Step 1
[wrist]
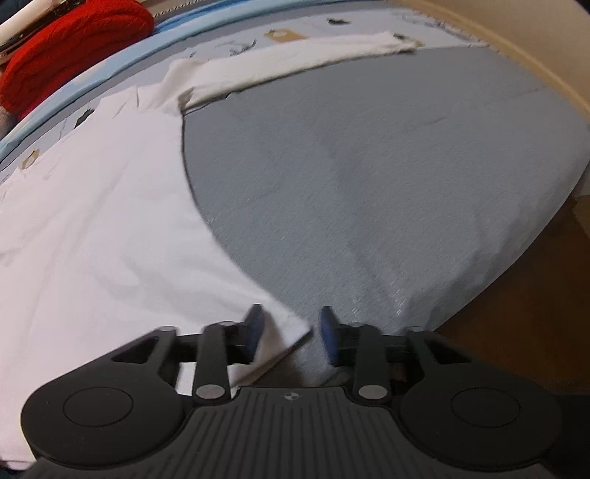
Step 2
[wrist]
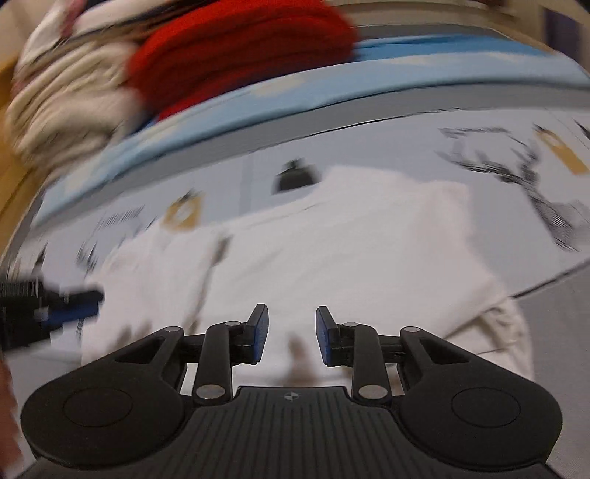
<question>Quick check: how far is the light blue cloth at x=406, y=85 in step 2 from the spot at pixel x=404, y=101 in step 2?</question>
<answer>About 6.3 centimeters.</answer>
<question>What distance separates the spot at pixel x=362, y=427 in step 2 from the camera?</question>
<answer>The depth is 4.5 centimeters.</answer>
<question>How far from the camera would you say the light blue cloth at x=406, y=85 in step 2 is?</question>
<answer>Approximately 44.3 centimeters.</answer>
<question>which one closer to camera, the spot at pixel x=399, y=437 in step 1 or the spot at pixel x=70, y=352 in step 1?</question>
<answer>The nearer one is the spot at pixel x=399, y=437 in step 1.</answer>
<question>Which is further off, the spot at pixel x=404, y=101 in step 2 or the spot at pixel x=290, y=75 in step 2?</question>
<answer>The spot at pixel x=290, y=75 in step 2 is the farther one.</answer>
